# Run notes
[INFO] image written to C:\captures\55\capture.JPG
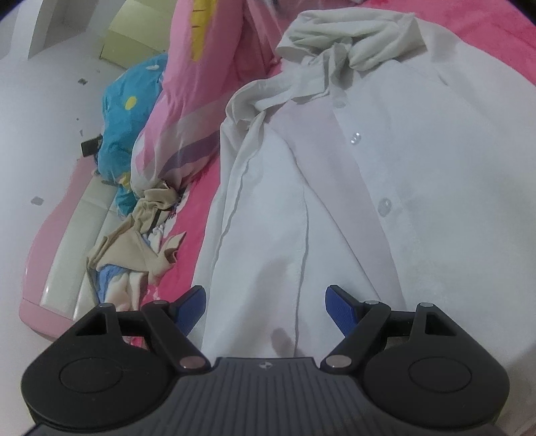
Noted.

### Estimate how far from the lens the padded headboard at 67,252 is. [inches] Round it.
around 37 in

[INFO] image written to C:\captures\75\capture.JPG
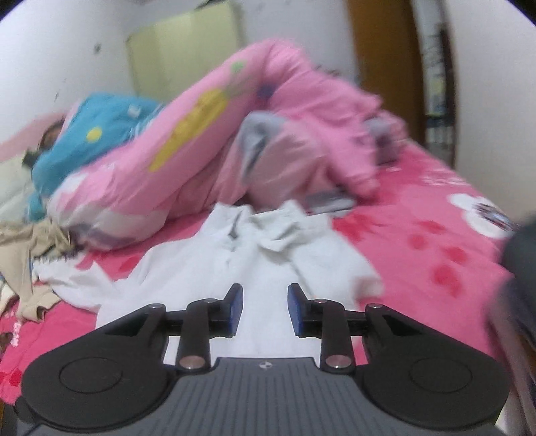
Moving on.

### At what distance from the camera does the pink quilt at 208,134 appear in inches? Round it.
around 21 in

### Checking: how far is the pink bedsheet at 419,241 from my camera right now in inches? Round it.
around 15 in

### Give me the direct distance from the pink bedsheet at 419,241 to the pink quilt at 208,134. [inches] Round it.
around 19 in

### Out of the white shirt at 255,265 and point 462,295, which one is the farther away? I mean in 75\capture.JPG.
the white shirt at 255,265

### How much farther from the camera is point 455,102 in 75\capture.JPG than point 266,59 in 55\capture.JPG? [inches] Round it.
29 in

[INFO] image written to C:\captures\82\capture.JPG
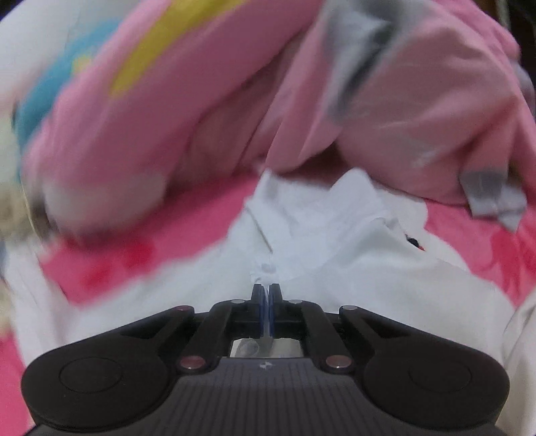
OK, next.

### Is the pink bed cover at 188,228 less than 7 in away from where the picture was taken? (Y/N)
N

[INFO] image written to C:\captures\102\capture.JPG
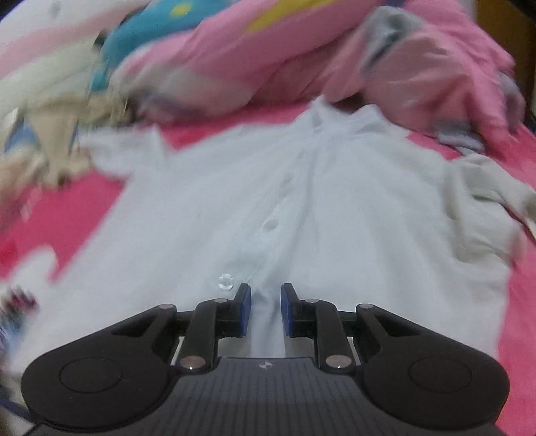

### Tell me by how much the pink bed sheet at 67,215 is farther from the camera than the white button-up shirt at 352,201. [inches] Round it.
around 3 in

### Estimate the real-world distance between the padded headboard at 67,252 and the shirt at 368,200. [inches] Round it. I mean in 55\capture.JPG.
around 52 in

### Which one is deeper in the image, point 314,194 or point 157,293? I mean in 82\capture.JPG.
point 314,194

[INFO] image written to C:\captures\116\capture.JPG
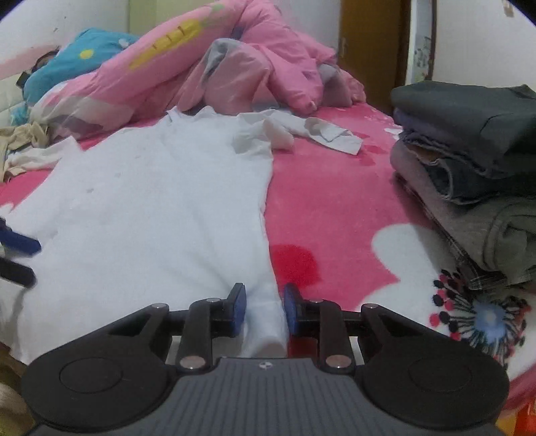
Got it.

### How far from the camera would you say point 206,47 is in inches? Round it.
around 23 in

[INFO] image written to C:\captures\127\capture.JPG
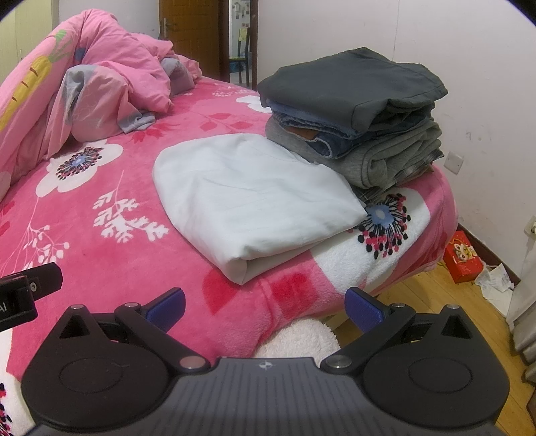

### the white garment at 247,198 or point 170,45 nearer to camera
the white garment at 247,198

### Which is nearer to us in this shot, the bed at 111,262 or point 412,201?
the bed at 111,262

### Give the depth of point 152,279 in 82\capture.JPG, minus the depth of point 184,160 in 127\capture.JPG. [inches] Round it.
-6 in

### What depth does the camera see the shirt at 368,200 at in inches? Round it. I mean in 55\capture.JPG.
around 6 in

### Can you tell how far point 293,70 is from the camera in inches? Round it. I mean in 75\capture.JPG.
around 22 in

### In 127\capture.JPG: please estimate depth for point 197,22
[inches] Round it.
around 68 in

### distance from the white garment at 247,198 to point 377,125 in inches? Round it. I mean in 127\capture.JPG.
around 6 in

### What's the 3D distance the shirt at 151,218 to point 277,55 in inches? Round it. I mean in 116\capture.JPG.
around 26 in

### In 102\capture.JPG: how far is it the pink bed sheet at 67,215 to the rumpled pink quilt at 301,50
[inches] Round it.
around 19 in

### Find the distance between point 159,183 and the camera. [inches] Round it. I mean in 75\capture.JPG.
around 20 in

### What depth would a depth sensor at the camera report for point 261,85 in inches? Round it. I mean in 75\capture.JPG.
around 24 in

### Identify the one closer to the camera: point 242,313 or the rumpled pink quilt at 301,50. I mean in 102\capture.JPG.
point 242,313

